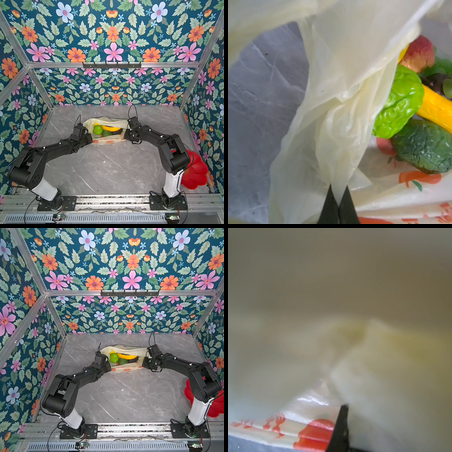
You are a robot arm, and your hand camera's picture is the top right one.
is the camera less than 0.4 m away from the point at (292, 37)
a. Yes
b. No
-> a. Yes
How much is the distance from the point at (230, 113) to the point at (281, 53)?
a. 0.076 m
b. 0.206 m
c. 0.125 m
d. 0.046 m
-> a. 0.076 m
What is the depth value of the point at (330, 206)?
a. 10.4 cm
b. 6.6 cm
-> b. 6.6 cm
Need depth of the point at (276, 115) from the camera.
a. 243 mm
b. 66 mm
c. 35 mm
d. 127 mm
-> d. 127 mm
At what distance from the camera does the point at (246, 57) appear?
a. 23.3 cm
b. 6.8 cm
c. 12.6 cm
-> c. 12.6 cm
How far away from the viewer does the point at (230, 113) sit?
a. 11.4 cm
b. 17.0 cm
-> a. 11.4 cm
